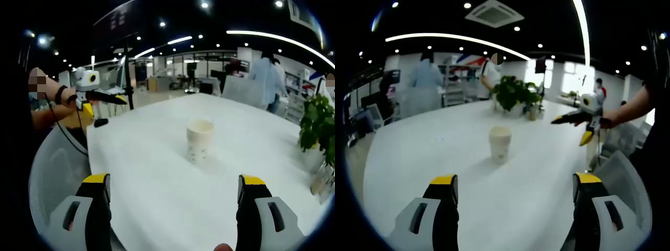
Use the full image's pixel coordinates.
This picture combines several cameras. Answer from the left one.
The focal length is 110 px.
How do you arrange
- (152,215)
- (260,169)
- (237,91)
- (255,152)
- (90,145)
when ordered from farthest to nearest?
1. (237,91)
2. (90,145)
3. (255,152)
4. (260,169)
5. (152,215)

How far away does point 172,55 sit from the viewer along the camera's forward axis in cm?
528.9

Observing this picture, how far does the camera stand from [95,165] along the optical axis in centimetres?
28.6

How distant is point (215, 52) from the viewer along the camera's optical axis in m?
4.563

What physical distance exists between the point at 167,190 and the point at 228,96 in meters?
1.091

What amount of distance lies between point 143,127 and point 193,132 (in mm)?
314

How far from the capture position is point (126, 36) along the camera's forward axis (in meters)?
0.490

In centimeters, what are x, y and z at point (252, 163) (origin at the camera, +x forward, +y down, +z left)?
(27.6, 11.9, -25.7)

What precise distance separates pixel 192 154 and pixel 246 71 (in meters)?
3.108

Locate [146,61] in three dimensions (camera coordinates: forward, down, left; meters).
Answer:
(5.262, -3.688, 1.449)

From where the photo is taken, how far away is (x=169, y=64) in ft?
18.442

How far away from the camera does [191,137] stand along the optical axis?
10.80 inches

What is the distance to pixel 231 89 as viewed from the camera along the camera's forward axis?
3.209 ft

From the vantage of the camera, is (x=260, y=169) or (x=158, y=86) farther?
(x=158, y=86)

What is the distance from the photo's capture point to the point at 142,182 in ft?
0.821

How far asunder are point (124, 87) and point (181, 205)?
0.873m

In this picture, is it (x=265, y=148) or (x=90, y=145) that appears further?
(x=90, y=145)

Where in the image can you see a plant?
(319,123)
